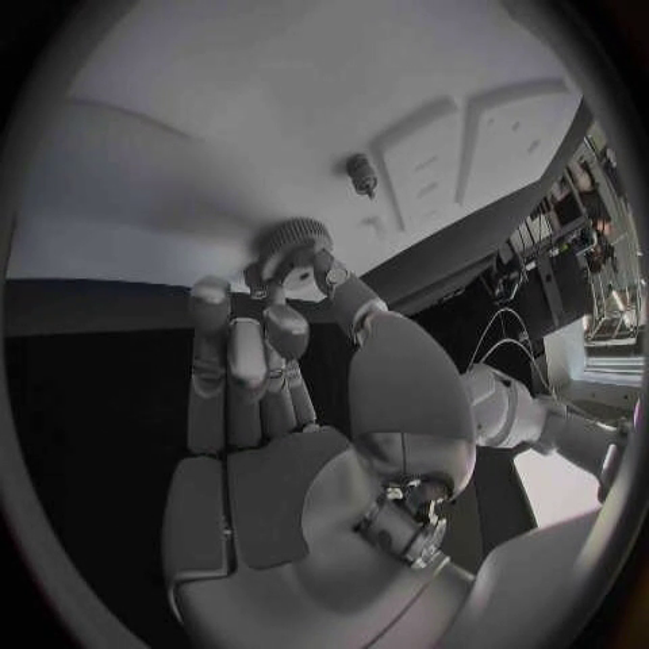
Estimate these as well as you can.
Measured from the camera, the farther of the small peg at 360,172 and the gear at 298,248 is the gear.
The front-to-back separation from the spot at pixel 242,153 back to the spot at pixel 396,176 is 3.1 centimeters.
Seen from the camera, the spot at pixel 212,165 lies at a depth of 6.2 centimeters.
Along the camera's viewing axis, the spot at pixel 192,179 is 6.3 centimeters out.
By my estimate, the spot at pixel 226,204 is 8.5 centimeters from the camera.
In the real scene, the gear at 298,248 and the small peg at 360,172 are separated by 6.0 centimeters, point to point.
In camera coordinates, the spot at pixel 437,206 has a depth of 13.5 centimeters.
